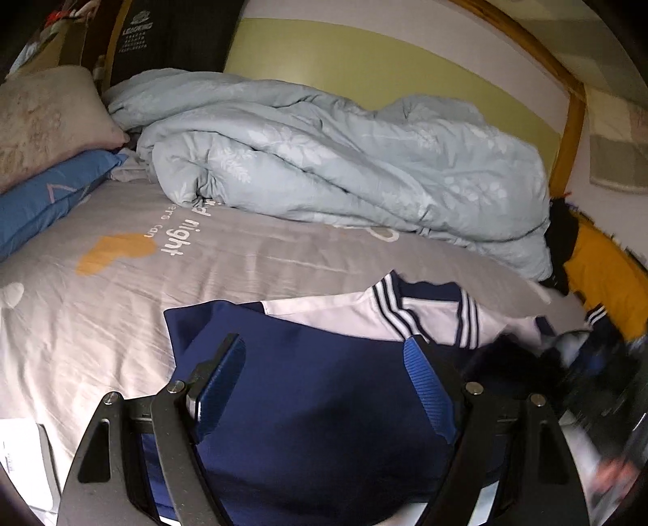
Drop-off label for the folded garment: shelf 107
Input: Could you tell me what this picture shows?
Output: A two-fingered gripper is held over a navy and white garment on a bed with a grey printed sheet, pillows and a rumpled pale blue duvet.
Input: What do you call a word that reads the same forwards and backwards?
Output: A palindrome
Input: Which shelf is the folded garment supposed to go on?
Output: It should go on shelf 107.
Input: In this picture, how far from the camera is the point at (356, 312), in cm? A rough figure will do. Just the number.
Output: 29
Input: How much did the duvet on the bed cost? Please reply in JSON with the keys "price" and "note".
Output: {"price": null, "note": "The photo can't show what the duvet cost."}
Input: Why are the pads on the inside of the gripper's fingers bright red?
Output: They aren't red; the pads are blue.
